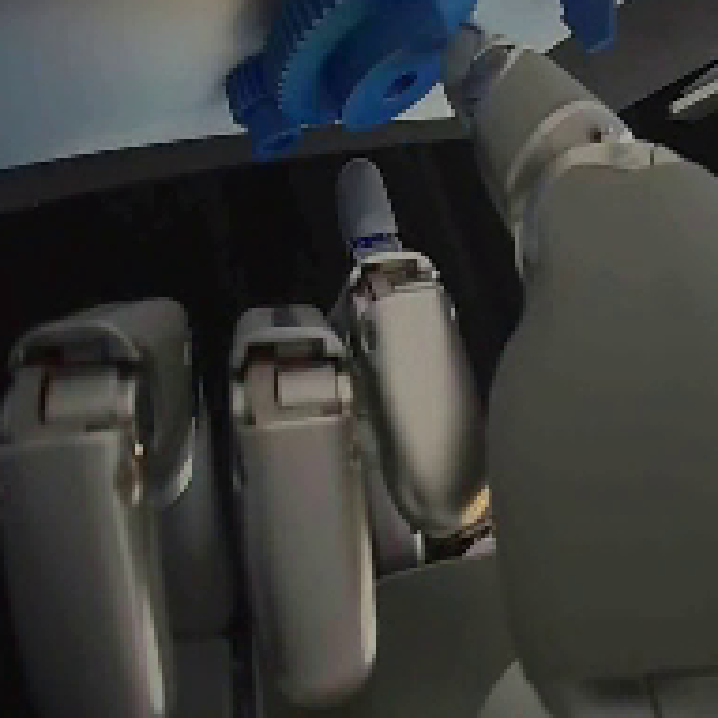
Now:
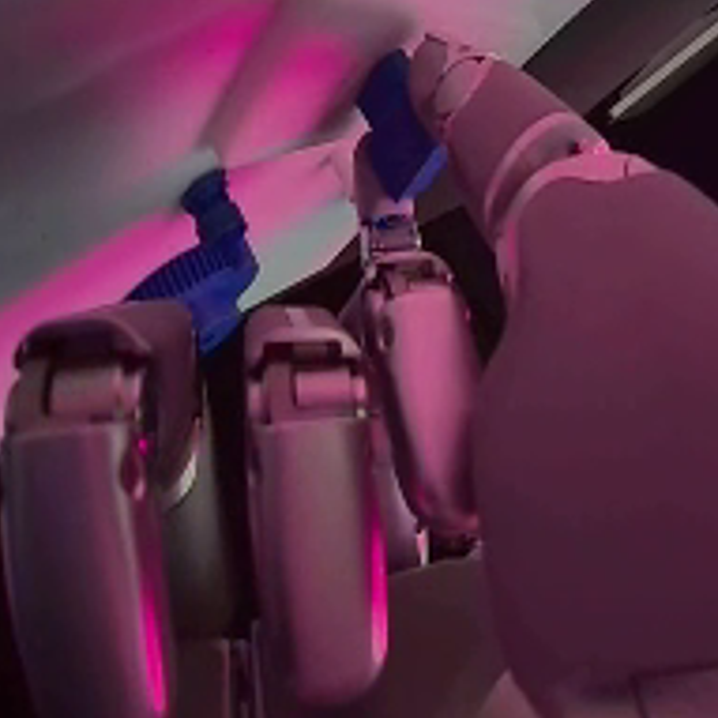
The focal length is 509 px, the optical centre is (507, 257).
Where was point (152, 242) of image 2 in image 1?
out of view
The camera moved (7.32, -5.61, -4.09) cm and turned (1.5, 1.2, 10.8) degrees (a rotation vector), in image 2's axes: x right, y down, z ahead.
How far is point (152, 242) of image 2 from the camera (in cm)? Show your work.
In image 1: out of view, so can't triangulate
Depth by eye ≈ 12.8 cm
